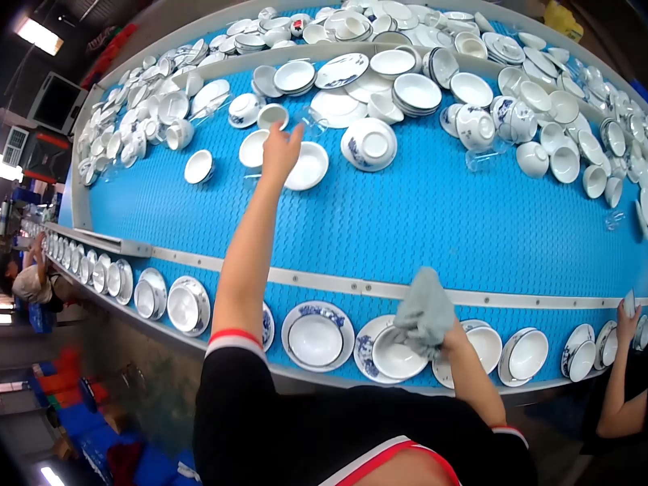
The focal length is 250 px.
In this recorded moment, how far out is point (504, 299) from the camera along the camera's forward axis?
1.427ft

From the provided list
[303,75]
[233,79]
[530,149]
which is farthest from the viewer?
[233,79]

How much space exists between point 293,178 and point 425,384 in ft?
1.786

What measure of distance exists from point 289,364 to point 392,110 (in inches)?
24.92

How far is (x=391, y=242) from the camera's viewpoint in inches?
19.89

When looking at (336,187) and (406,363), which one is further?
(336,187)

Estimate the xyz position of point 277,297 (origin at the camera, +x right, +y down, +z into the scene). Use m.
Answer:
(-0.104, 0.121, 0.542)

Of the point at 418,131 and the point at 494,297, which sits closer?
the point at 494,297

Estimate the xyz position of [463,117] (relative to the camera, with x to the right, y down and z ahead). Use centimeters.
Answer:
(29.9, -27.5, 43.2)

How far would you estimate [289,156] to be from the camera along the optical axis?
394 mm

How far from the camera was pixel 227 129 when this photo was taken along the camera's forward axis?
0.638 m

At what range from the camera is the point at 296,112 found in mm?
592

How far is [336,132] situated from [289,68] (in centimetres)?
23.8

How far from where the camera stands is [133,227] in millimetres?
702

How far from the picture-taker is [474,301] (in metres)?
0.451

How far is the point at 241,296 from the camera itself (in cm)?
33.5

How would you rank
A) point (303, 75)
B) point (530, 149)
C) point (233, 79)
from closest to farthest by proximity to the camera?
1. point (530, 149)
2. point (303, 75)
3. point (233, 79)

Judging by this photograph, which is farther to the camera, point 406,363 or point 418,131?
point 418,131

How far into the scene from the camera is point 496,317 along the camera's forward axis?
1.425ft

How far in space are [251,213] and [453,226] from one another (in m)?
0.399

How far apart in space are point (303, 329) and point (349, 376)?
5.80 inches

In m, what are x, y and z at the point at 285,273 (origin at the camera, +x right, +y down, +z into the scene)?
(-0.085, 0.067, 0.542)

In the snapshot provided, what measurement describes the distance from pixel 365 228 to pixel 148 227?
686mm
